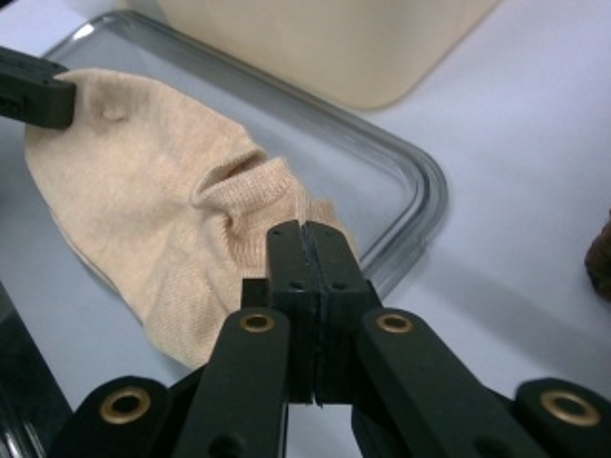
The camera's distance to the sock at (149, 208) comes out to 165 millimeters.
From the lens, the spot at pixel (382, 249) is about 164 millimeters away.
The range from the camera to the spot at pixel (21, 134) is 253 millimeters.
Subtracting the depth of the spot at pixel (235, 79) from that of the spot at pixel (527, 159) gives -60 millimeters.
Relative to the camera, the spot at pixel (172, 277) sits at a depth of 150 millimeters.
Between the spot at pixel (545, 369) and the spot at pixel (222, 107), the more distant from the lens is the spot at pixel (222, 107).
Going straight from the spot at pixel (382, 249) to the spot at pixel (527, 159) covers 72 millimeters.
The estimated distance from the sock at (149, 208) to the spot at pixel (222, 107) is 88 millimeters.
